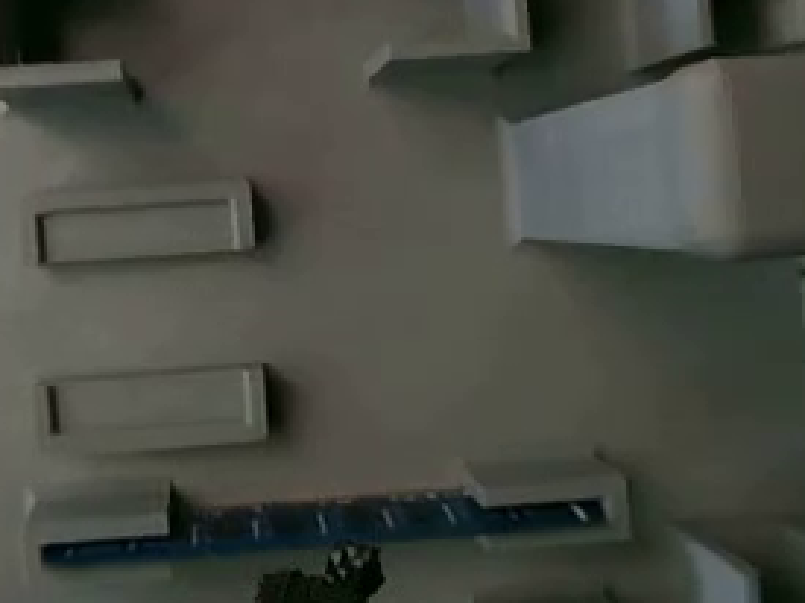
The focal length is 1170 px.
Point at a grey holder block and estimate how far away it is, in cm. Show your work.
Location: (762, 153)
Endpoints: (693, 66), (705, 256)
Size in the image = sqrt((705 - 693)^2 + (256 - 66)^2) = 190 px
Physical size: about 2.8 cm
Depth = focal length * physical size / size in the image = 1170 * 2.8 / 190 = 17.2 cm
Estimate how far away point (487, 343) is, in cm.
30.1
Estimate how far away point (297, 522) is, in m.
0.29
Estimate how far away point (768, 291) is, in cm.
30.4
